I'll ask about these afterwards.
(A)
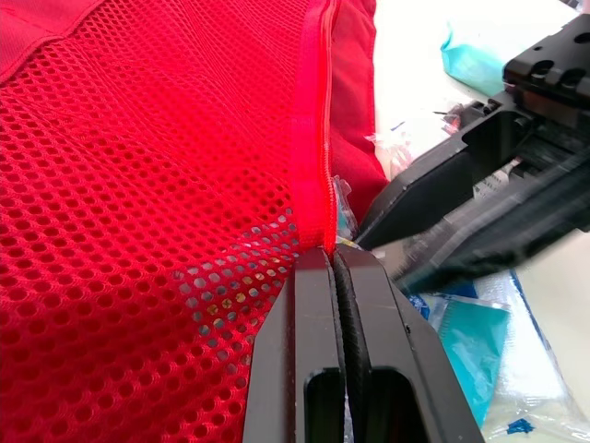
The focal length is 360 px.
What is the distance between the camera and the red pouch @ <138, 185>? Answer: Somewhere near 11.6 cm.
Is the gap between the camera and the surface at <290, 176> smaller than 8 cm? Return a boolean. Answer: false
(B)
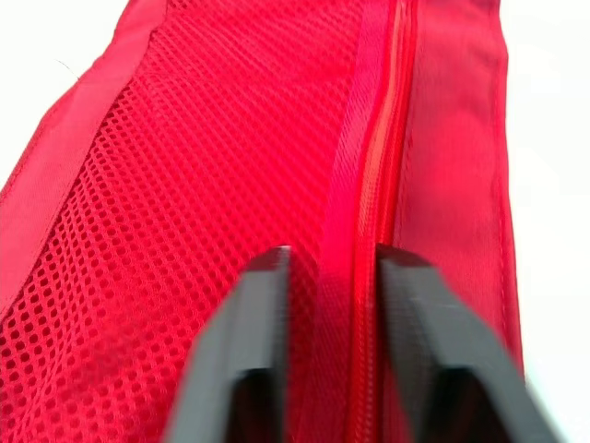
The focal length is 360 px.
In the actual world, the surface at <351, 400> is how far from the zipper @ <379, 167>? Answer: Straight line: 6.2 cm.
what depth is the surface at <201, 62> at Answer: The surface at <201, 62> sits about 15.1 cm away.
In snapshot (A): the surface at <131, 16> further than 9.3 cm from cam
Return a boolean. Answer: true
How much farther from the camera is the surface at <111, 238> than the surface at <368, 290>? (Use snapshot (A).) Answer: About 2.9 cm further away.
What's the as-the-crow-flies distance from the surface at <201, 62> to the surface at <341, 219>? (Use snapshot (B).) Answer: Around 9.9 cm.
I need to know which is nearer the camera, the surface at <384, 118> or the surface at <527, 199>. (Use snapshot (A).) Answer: Looks like the surface at <527, 199>.
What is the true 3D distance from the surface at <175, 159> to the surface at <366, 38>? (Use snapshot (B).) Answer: It's about 8.5 cm.
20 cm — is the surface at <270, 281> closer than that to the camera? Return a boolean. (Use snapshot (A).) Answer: true
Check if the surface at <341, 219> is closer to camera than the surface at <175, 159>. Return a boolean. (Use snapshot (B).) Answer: true
